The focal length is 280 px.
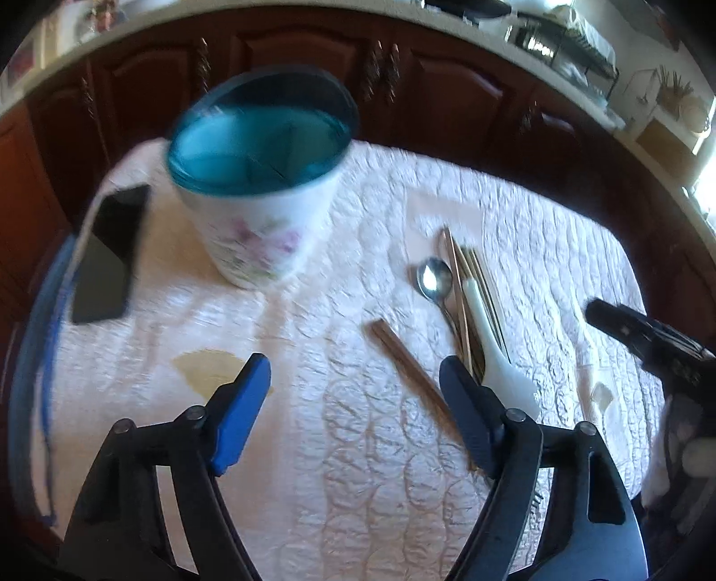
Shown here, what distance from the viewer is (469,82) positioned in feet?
1.59

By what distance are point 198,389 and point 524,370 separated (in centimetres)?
27.1

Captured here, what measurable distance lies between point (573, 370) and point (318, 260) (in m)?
0.29

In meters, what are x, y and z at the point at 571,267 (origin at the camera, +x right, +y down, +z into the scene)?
(0.313, -0.036, 0.306)

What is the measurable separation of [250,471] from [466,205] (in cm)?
32.3

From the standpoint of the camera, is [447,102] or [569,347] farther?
[447,102]

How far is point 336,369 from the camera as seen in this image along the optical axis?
0.621 ft

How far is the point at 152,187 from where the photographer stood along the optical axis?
0.23 m

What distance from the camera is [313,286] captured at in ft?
0.74

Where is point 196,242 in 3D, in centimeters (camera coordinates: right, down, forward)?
(-14.4, -4.6, 22.0)

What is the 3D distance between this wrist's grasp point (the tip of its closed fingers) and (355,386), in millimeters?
62

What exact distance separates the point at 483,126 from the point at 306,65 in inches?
18.85

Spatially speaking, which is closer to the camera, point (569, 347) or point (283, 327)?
point (283, 327)

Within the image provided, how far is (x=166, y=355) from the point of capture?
165mm

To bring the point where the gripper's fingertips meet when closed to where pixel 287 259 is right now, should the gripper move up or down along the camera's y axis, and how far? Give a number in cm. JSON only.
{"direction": "up", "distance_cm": 5.8}

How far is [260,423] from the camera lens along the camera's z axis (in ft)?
0.52

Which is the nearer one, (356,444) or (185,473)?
(185,473)

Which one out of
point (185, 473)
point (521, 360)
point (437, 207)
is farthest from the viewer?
point (437, 207)

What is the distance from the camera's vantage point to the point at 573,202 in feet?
2.53

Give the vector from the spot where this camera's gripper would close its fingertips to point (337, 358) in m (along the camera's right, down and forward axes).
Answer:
(-0.012, 0.012, 0.064)

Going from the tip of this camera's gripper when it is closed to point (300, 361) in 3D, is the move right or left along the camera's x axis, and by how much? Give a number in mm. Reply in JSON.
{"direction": "left", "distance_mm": 37}

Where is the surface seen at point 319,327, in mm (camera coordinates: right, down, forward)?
(-26, 26, 205)

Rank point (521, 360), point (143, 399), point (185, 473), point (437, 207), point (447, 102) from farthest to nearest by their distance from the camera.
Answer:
1. point (447, 102)
2. point (437, 207)
3. point (521, 360)
4. point (143, 399)
5. point (185, 473)

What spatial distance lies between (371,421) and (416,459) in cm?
4.3

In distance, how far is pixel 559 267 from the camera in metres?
0.30

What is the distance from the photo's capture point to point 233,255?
0.552 feet

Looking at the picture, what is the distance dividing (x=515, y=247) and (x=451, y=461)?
257 mm
